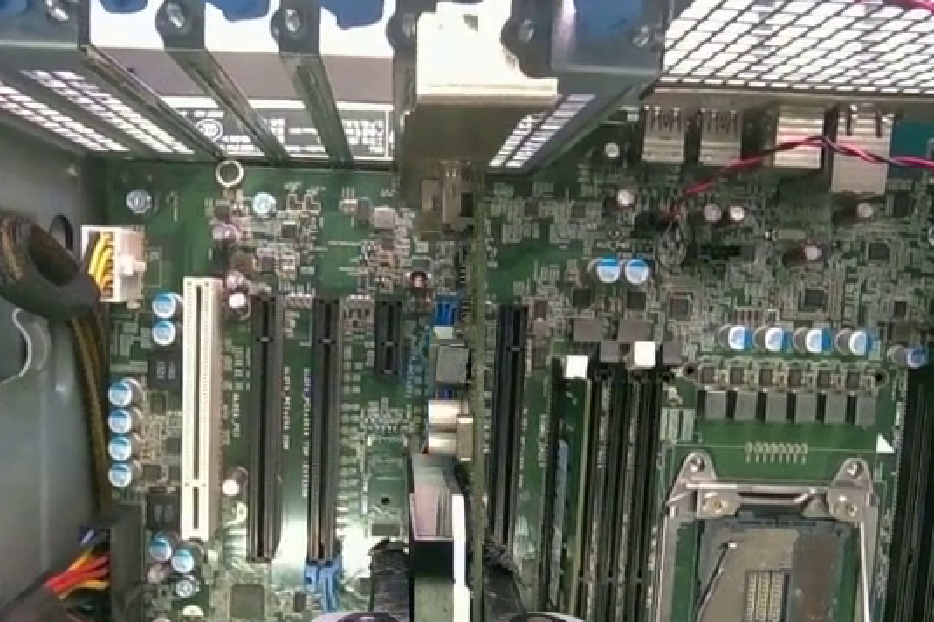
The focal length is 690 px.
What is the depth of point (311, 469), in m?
0.23
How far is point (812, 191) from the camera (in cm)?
21.1
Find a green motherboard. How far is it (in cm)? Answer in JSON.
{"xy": [369, 224], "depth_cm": 23.0}
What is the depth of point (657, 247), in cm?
23.1
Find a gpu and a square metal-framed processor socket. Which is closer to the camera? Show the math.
Gpu: pixel (437, 575), depth ≈ 12.6 cm
Square metal-framed processor socket: pixel (760, 582), depth ≈ 23.9 cm
Depths: 12.6 < 23.9
Closer: gpu
